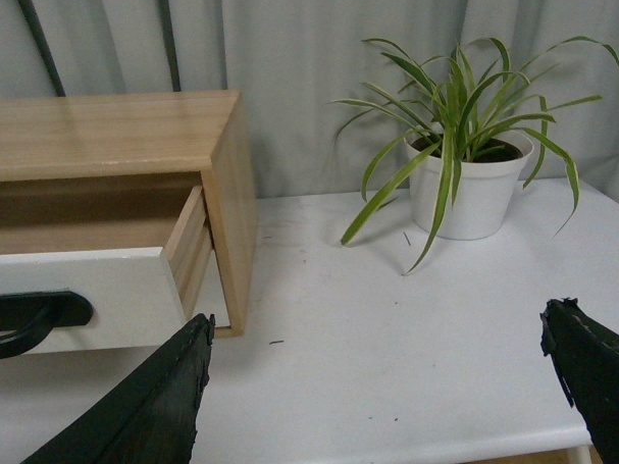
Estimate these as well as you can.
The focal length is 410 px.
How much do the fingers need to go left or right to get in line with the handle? 19.7 centimetres left
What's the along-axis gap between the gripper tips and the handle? 11.7 centimetres
